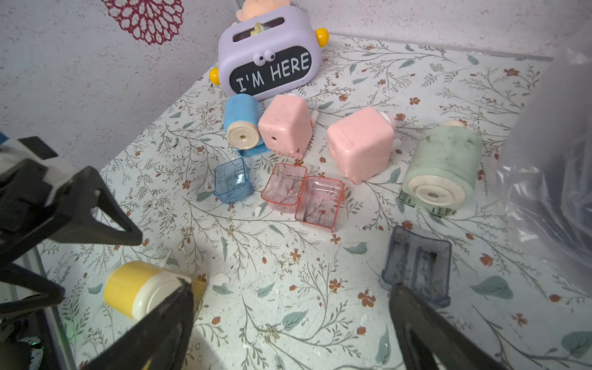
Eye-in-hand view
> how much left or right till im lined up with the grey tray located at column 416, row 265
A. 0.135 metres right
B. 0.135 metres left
A.
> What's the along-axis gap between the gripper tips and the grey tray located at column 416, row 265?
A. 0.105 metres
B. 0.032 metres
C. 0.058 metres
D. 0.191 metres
A.
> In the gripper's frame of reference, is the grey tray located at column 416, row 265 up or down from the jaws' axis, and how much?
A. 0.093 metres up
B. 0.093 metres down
B.
